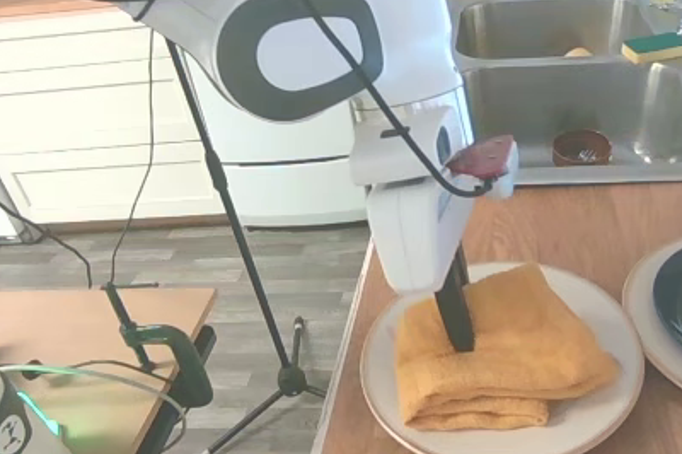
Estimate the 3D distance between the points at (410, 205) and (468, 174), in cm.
16.3
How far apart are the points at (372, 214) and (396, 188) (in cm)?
2.4
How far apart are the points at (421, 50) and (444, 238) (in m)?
0.14
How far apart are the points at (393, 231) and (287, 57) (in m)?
0.14
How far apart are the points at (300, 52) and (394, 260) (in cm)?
15.3
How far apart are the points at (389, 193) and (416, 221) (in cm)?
2.8
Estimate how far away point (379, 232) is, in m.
0.46
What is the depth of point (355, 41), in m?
0.45
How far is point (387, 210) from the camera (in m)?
0.46
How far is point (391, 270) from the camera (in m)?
0.46
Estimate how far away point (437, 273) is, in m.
0.46
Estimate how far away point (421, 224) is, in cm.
45.0
